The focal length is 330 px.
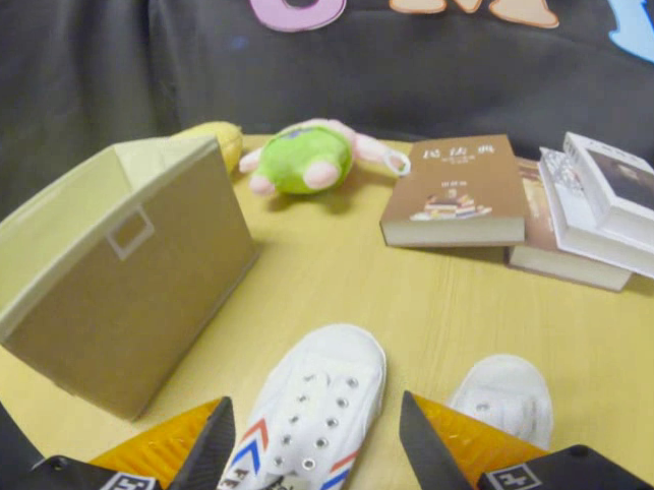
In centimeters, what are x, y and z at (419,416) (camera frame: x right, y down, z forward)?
(3.9, 7.9, 11.6)

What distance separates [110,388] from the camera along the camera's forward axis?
8.15 inches

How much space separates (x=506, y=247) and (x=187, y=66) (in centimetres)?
99.6

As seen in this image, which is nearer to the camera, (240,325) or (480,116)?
(240,325)

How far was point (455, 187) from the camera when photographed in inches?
15.01

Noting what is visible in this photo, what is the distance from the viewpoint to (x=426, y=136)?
29.34 inches

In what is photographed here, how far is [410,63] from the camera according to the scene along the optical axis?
0.628 metres

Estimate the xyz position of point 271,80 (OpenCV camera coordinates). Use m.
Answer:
(-0.145, -0.510, 0.790)

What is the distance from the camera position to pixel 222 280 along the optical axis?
0.341 m

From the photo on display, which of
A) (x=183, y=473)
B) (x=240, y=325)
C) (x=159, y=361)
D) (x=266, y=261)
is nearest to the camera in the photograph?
(x=183, y=473)

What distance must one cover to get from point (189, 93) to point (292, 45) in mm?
384

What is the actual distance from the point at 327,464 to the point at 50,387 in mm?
350

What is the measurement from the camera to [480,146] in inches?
18.07

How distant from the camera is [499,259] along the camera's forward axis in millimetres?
350

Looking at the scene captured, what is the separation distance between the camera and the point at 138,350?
0.782 ft

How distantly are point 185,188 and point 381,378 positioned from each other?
0.235 metres

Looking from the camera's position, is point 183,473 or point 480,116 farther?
point 480,116

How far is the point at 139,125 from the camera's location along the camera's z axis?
865 mm

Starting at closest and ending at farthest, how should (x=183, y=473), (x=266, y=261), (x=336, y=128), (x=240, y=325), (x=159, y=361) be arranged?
(x=183, y=473) → (x=159, y=361) → (x=240, y=325) → (x=266, y=261) → (x=336, y=128)

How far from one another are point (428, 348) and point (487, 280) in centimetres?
11.6

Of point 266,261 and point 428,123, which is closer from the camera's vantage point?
point 266,261

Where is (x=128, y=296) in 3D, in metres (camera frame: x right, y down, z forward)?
(-0.153, 0.042, 0.223)

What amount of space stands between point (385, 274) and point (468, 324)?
0.352ft
